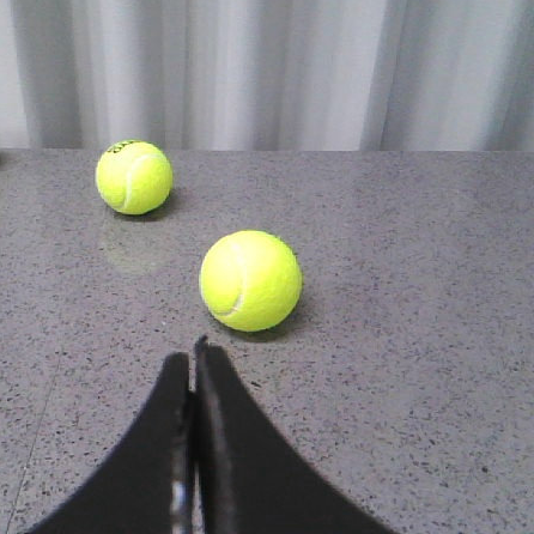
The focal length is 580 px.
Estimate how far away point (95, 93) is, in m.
0.67
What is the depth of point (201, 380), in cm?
9.9
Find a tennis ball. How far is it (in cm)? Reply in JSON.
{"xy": [249, 278], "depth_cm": 36.3}
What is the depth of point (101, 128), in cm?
69.1
